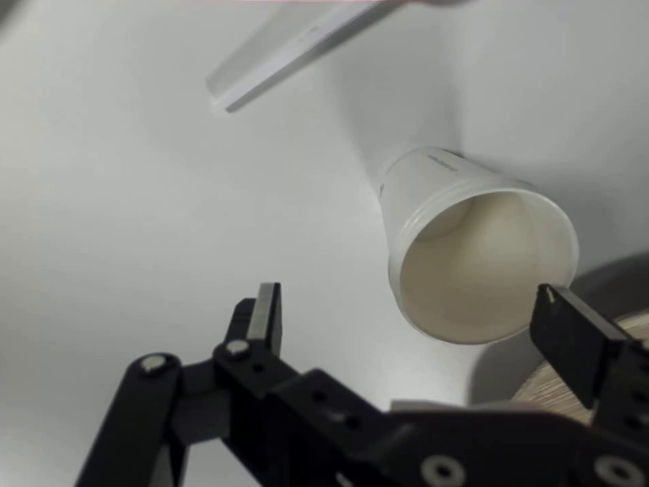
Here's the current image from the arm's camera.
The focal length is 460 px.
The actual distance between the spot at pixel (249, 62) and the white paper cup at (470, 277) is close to 160 mm.
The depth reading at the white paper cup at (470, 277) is 237 mm.
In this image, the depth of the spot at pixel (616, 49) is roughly 257 mm.
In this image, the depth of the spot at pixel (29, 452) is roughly 357 mm.
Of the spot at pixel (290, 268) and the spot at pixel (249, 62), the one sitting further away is the spot at pixel (290, 268).
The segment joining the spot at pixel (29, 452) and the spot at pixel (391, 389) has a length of 287 mm.
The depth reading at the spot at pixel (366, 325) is 327 mm.
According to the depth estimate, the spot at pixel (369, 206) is 286 mm from the camera.
